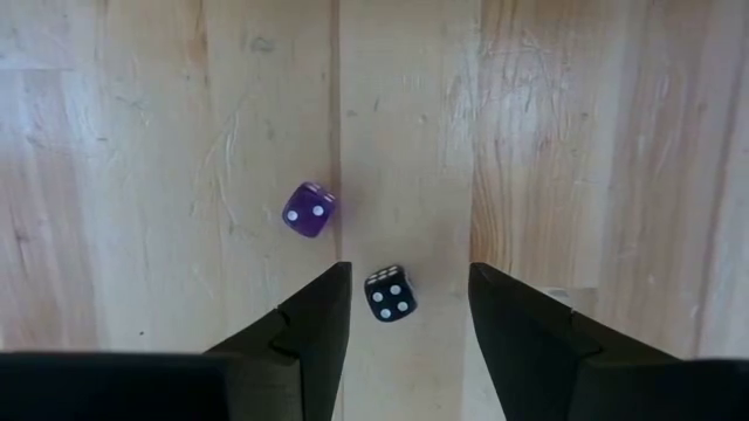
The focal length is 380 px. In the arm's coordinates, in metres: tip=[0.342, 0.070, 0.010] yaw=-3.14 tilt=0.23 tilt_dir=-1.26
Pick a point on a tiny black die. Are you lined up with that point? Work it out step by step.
Tiny black die: pixel (390, 292)
Going straight down, the gripper lands at: (411, 257)
Error right in the image: about -0.007 m
Error up in the image: about -0.010 m
Image right, in the arm's axes = (cos(yaw), sin(yaw)) = (cos(-3.14), sin(-3.14)) = (-1.000, -0.002)
Image up, in the arm's axes = (-sin(yaw), cos(yaw)) = (0.002, -1.000)
Move = error right * image right + error up * image up = -0.007 * (-1.000, -0.002) + (-0.010) * (0.002, -1.000) = (0.007, 0.010) m
Goal = tip + move = (0.342, 0.070) + (0.007, 0.010) = (0.349, 0.080) m
Length of the move = sqrt(0.007^2 + 0.010^2) = 0.012 m
Lined up (within 0.02 m)? 0.012 < 0.02, so yes
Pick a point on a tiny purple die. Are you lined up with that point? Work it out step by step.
Tiny purple die: pixel (310, 211)
Going straight down, the gripper lands at: (411, 257)
Error right in the image: about -0.032 m
Error up in the image: about 0.017 m
Image right, in the arm's axes = (cos(yaw), sin(yaw)) = (cos(-3.14), sin(-3.14)) = (-1.000, -0.002)
Image up, in the arm's axes = (-sin(yaw), cos(yaw)) = (0.002, -1.000)
Move = error right * image right + error up * image up = -0.032 * (-1.000, -0.002) + 0.017 * (0.002, -1.000) = (0.032, -0.017) m
Goal = tip + move = (0.342, 0.070) + (0.032, -0.017) = (0.374, 0.053) m
Length of the move = sqrt(0.032^2 + (-0.017)^2) = 0.036 m
Lined up (within 0.02 m)? 0.036 >= 0.02, so no
